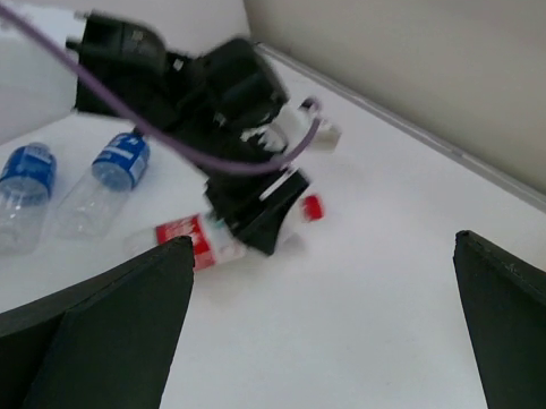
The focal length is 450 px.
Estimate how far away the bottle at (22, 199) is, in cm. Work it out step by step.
Actual size ≈ 17.2 cm
Edge pixels: (0, 255), (45, 145)
Size in the image = √((45 − 0)² + (255 − 145)²) = 119 px
Distance = focal length × actual size ÷ size in the image = 450 × 17.2 ÷ 119 = 65.0 cm
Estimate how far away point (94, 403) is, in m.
0.09
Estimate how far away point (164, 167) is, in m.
0.72
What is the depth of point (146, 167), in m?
0.70
